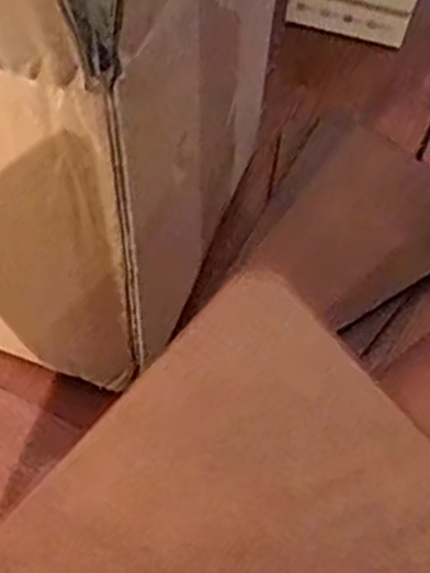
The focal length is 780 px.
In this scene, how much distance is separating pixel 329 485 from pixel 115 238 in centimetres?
10.2

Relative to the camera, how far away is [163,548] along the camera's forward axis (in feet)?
0.536

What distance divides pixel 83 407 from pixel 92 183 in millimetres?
148

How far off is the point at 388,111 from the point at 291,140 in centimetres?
6.6

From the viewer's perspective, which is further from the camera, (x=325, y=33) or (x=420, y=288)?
(x=325, y=33)

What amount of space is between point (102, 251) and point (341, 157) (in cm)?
20.1

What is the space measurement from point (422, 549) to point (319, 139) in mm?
272

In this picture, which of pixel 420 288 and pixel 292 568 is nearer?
pixel 292 568

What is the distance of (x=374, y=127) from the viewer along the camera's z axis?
1.352 feet

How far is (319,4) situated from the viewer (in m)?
0.435

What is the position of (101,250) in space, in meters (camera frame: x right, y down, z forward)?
(-0.033, -0.011, 0.225)

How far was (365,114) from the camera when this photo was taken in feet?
1.361

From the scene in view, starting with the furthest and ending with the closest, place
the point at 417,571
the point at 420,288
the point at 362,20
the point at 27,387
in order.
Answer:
the point at 362,20
the point at 420,288
the point at 27,387
the point at 417,571

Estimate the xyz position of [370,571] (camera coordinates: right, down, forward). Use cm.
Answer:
(3.2, 5.9, 16.4)

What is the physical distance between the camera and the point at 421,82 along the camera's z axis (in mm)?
439

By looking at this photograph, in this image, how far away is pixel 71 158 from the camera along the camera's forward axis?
19.0 centimetres

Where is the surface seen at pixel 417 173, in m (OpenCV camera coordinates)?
(0.097, -0.055, 0.387)

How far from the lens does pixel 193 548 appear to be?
0.163 meters

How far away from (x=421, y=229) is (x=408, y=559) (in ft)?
0.773

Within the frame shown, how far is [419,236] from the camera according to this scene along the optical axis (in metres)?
0.373

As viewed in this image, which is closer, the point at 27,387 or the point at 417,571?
the point at 417,571

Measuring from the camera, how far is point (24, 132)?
18.6 cm

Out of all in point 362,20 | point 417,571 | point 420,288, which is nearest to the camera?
point 417,571
